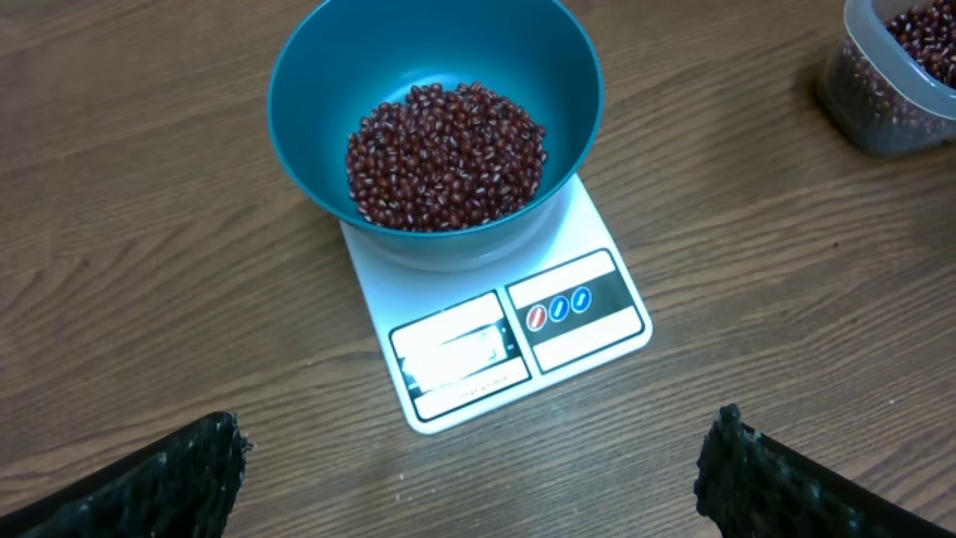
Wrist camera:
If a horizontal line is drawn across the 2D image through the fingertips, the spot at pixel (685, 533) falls below it.
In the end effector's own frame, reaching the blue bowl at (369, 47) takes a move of 6.6 cm to the left, 6.5 cm up and 24.9 cm forward.
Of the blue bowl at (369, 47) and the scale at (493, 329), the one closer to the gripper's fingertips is the scale.
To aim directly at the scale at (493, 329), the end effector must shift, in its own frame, down.
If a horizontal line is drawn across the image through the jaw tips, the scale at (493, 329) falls above it.
